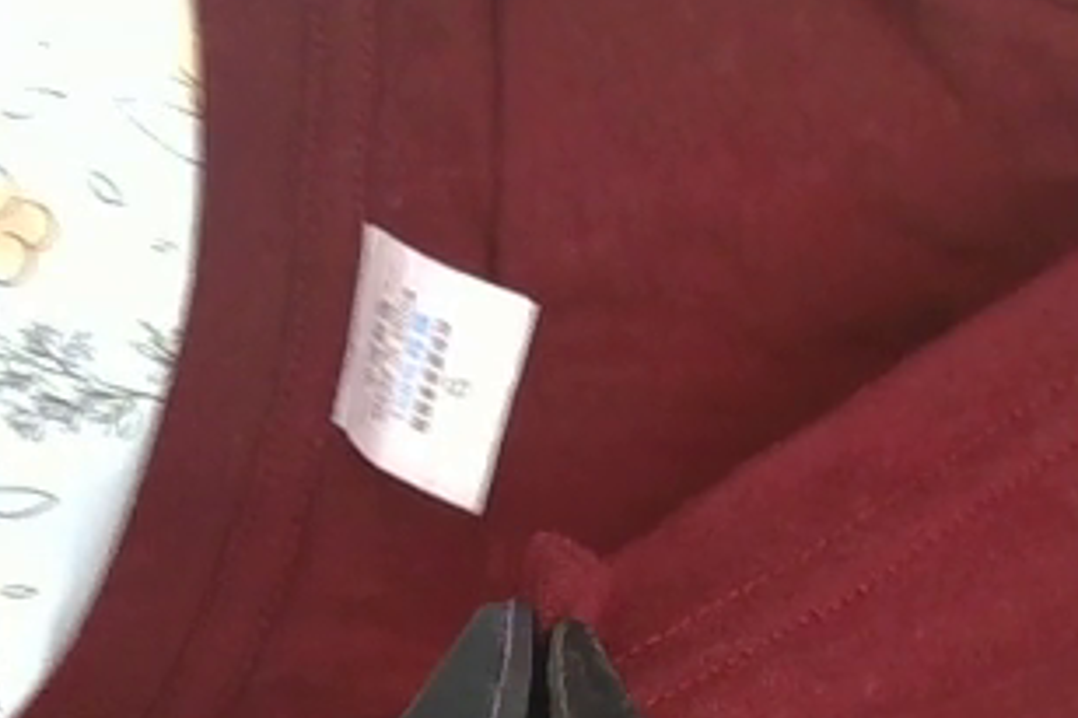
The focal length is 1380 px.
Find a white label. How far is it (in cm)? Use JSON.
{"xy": [442, 337], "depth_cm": 19.0}
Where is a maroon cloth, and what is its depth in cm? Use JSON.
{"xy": [1055, 103], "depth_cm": 21.7}
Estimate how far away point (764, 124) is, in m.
0.21
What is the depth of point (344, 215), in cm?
20.0
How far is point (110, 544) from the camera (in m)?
0.21
